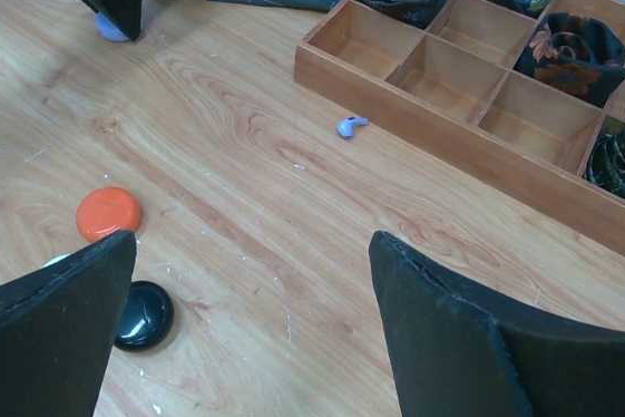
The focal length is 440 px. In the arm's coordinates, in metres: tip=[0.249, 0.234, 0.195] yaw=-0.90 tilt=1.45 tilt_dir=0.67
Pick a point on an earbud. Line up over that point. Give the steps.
Earbud: pixel (345, 127)
Spot straight below the gripper: (252, 358)
Error right in the picture: about 0.080 m
Error up in the picture: about 0.198 m
Picture right, in the arm's axes = (cos(yaw), sin(yaw)) = (cos(-0.90), sin(-0.90)) = (0.622, -0.783)
Picture up, in the arm's axes = (-sin(yaw), cos(yaw)) = (0.783, 0.622)
Move = error right * picture right + error up * picture up = 0.080 * (0.622, -0.783) + 0.198 * (0.783, 0.622) = (0.205, 0.061) m
New position = tip + move = (0.249, 0.234) + (0.205, 0.061) = (0.454, 0.295) m
Distance to move = sqrt(0.205^2 + 0.061^2) = 0.214 m
Lined up before moving (within 0.02 m)? 0.214 >= 0.02, so no
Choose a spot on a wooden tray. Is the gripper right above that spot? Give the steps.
Wooden tray: pixel (442, 87)
Spot straight below the gripper: (252, 358)
Error right in the picture: about 0.185 m
Error up in the picture: about 0.258 m
Picture right, in the arm's axes = (cos(yaw), sin(yaw)) = (cos(-0.90), sin(-0.90)) = (0.622, -0.783)
Picture up, in the arm's axes = (-sin(yaw), cos(yaw)) = (0.783, 0.622)
Move = error right * picture right + error up * picture up = 0.185 * (0.622, -0.783) + 0.258 * (0.783, 0.622) = (0.317, 0.016) m
New position = tip + move = (0.249, 0.234) + (0.317, 0.016) = (0.566, 0.250) m
Distance to move = sqrt(0.317^2 + 0.016^2) = 0.317 m
Lined up (within 0.02 m)? 0.317 >= 0.02, so no
